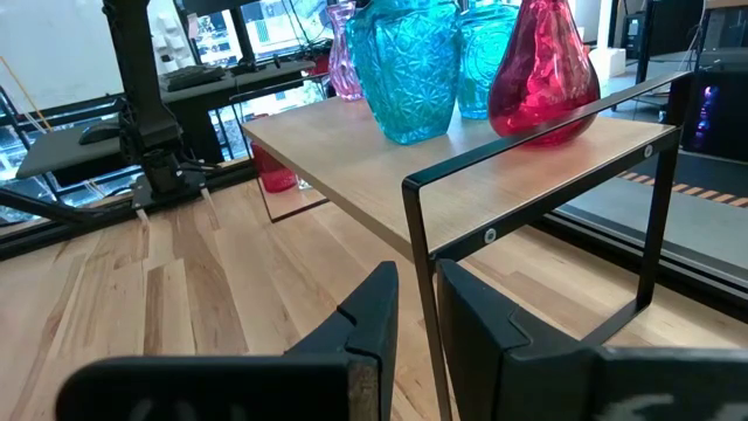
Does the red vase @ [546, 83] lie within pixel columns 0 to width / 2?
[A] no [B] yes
[A]
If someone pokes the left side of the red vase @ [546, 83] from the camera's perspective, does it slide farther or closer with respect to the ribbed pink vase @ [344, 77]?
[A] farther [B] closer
[A]
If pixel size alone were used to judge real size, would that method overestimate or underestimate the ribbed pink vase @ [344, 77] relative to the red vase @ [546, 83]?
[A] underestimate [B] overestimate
[A]
